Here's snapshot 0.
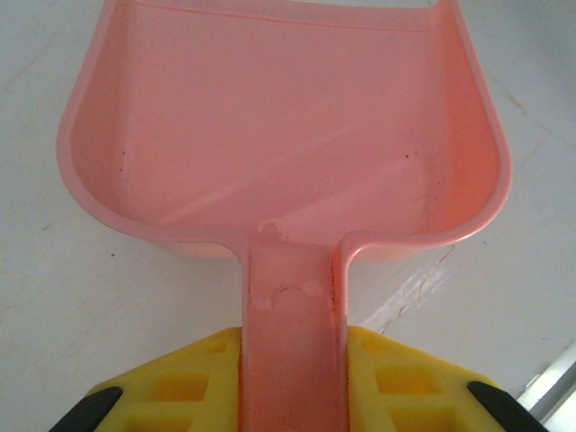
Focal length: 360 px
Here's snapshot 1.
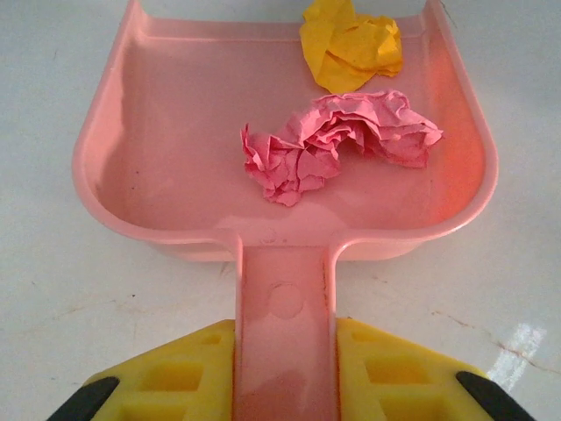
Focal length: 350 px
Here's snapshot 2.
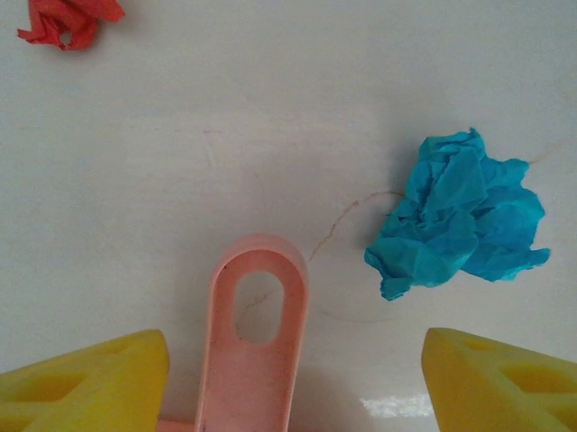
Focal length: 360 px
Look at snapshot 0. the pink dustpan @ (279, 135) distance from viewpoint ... 14.1cm
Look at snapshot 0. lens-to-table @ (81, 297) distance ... 14.0cm
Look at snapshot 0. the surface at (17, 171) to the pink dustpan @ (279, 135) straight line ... 10.7cm
